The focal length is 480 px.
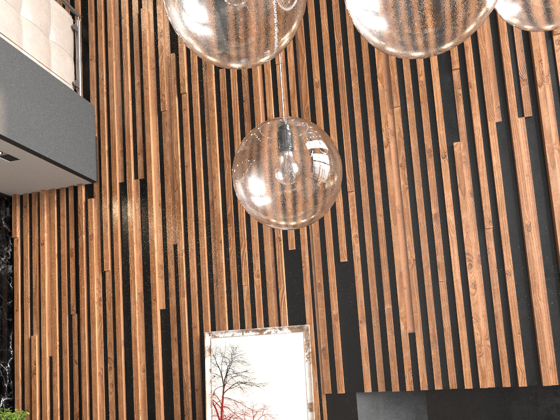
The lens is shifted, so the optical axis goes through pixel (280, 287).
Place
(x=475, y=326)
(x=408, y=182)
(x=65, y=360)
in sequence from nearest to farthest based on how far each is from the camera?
(x=475, y=326), (x=408, y=182), (x=65, y=360)

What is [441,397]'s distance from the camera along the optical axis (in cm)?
332

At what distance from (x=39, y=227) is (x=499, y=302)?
335 cm

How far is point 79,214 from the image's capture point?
362 centimetres

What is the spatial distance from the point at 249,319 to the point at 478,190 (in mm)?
1676

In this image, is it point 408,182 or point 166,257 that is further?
point 166,257

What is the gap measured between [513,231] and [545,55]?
3.60ft

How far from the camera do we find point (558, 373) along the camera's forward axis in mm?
2759

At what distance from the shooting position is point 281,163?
925 mm

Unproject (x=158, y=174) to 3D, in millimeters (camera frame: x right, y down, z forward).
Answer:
(-887, -829, 3505)

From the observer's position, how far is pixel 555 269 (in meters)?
2.81

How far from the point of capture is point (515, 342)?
2.80 meters

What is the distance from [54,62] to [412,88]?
250cm

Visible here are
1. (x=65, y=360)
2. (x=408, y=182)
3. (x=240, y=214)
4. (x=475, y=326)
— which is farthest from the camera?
(x=65, y=360)

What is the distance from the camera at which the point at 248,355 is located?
3.17m

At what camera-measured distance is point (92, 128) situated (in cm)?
363

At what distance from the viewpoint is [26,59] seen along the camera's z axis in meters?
3.01

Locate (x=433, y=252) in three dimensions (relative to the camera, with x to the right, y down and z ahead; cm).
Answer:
(96, -22, 299)

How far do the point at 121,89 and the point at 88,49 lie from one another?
1.58 feet

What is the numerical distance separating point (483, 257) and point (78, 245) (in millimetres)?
2864

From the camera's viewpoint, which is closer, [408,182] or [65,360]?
[408,182]

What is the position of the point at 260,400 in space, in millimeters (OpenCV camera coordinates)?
(-129, 726, 3100)

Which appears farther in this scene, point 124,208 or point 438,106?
point 124,208
